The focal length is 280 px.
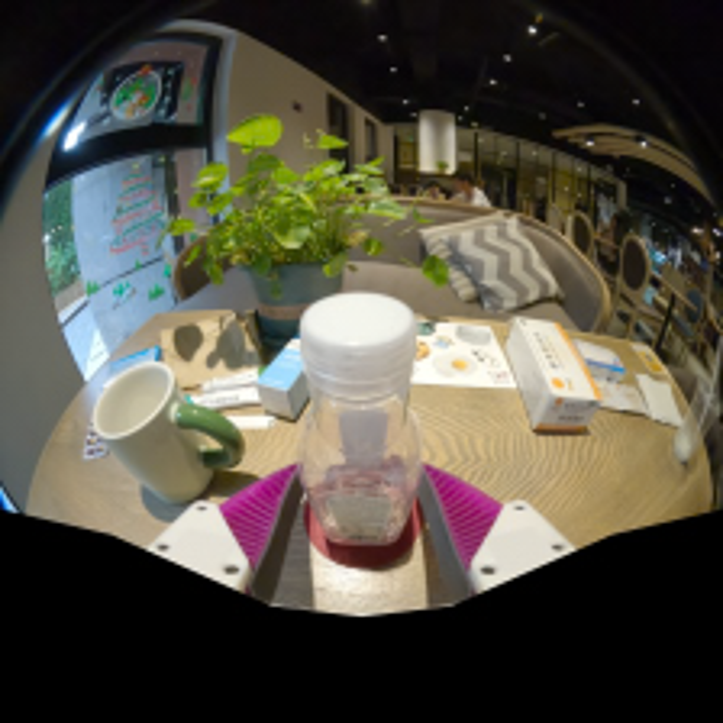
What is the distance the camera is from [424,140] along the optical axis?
11.792 ft

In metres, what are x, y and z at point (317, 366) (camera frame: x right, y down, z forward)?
(-0.013, 0.002, 0.085)

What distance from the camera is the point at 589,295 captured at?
795 mm

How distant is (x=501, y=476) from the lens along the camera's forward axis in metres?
0.21

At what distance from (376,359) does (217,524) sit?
8.7cm

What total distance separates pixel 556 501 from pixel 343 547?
0.18 meters

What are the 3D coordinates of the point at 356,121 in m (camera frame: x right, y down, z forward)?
(-0.086, -3.853, 3.278)

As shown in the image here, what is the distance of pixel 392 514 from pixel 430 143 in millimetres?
5251

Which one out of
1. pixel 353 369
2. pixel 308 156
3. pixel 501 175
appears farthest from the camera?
pixel 501 175

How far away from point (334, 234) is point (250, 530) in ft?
1.07

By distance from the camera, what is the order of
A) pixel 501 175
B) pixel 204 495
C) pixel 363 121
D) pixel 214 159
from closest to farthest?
pixel 204 495 → pixel 214 159 → pixel 363 121 → pixel 501 175

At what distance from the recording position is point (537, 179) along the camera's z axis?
4026 mm

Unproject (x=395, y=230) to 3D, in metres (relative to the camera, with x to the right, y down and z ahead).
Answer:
(0.153, -0.597, 1.199)

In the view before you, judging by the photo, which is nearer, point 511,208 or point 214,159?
point 214,159

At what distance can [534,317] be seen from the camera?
87.9cm

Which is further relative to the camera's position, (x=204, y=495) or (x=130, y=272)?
(x=130, y=272)

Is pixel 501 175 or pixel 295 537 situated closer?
pixel 295 537

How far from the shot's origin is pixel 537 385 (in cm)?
25.3

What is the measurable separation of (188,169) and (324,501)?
1.73 metres

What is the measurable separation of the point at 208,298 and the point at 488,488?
1093mm

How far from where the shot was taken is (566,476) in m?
0.20

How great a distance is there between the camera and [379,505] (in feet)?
0.40

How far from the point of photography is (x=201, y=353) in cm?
33.0
